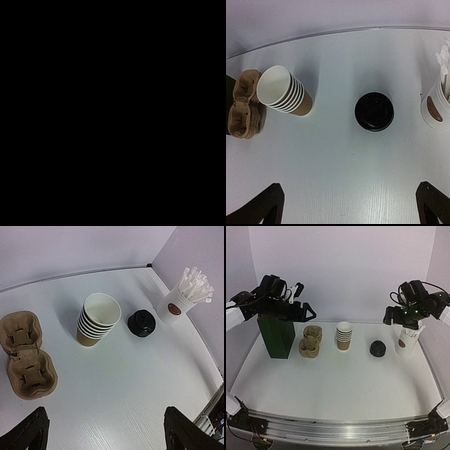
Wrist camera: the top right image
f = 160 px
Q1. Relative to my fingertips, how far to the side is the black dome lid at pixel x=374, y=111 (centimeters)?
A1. Should be 5.7 centimeters right.

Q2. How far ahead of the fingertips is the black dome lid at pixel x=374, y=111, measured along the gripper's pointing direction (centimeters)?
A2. Approx. 26.2 centimeters.

